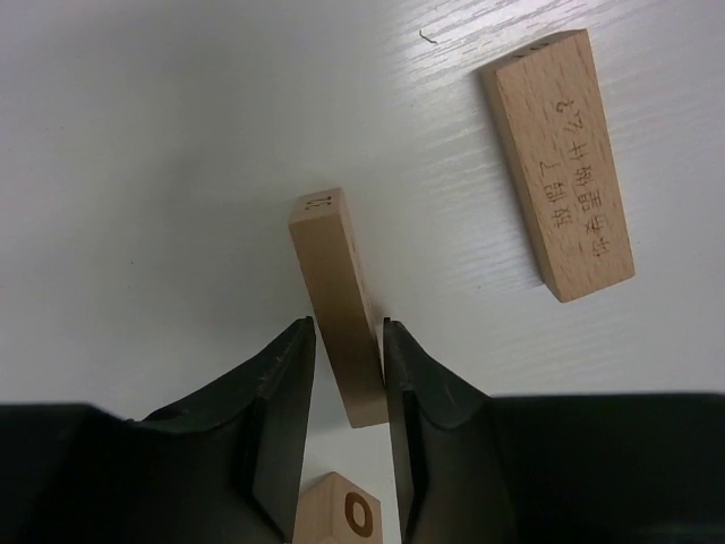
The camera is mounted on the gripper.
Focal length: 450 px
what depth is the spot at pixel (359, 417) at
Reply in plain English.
Looks like 150 millimetres.
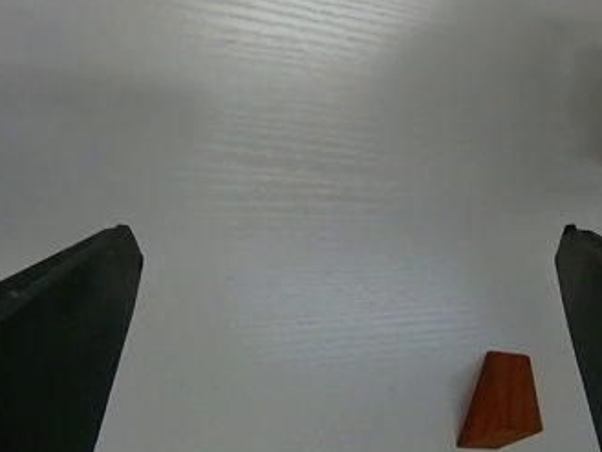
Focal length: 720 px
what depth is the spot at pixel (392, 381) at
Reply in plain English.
Looks like 379 millimetres.
